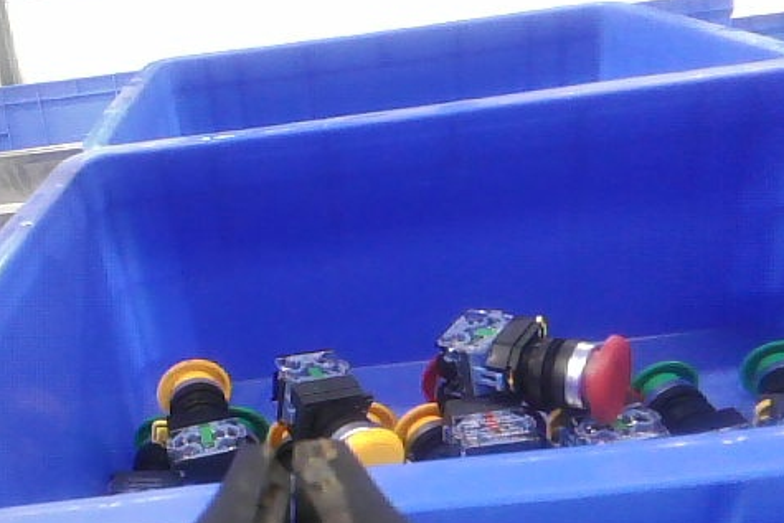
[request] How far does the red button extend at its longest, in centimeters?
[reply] about 3.7 cm
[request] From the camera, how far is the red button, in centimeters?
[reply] about 34.3 cm
